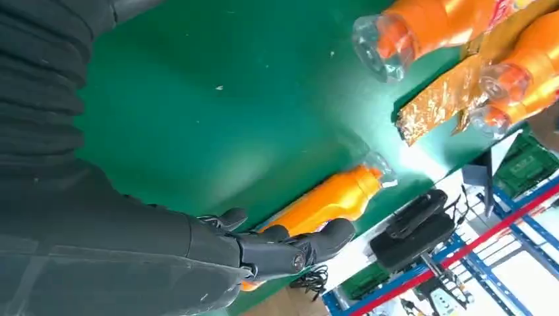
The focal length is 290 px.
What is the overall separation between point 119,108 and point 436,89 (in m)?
0.371

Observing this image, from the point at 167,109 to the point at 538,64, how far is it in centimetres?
42.8

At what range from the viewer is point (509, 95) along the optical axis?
354 millimetres

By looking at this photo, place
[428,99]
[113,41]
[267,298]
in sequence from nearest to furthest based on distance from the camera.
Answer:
[113,41]
[428,99]
[267,298]

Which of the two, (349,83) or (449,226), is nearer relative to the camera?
(349,83)

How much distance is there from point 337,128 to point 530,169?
210.2 centimetres

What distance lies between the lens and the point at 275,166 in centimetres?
35.5

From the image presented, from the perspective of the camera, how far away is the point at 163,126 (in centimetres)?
24.2

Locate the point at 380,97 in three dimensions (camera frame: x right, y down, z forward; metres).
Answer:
(0.123, -0.076, 0.347)

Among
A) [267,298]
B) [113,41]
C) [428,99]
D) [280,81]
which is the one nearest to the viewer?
[113,41]

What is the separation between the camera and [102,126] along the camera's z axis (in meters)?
0.217

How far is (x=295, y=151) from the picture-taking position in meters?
0.350

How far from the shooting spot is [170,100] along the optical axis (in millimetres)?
227

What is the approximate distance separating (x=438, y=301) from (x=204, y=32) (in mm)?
3295

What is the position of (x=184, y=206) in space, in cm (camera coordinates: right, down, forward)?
(-11.1, 5.4, 33.3)

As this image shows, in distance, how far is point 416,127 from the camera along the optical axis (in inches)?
16.85

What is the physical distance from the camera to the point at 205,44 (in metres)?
0.206

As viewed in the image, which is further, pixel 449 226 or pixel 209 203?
pixel 449 226

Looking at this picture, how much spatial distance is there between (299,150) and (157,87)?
185 mm

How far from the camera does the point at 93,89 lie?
19.5 centimetres

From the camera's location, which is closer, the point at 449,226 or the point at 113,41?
the point at 113,41

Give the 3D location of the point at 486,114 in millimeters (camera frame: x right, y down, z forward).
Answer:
(321, -70, 438)

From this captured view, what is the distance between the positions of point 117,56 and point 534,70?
451mm
